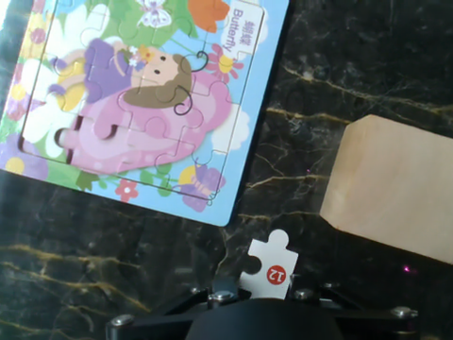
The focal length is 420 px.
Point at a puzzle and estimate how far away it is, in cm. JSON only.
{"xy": [132, 109], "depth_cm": 25.9}
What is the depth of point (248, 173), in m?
0.264
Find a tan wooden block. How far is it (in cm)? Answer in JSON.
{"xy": [405, 175], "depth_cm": 20.5}
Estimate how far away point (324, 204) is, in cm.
25.6
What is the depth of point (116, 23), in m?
0.258
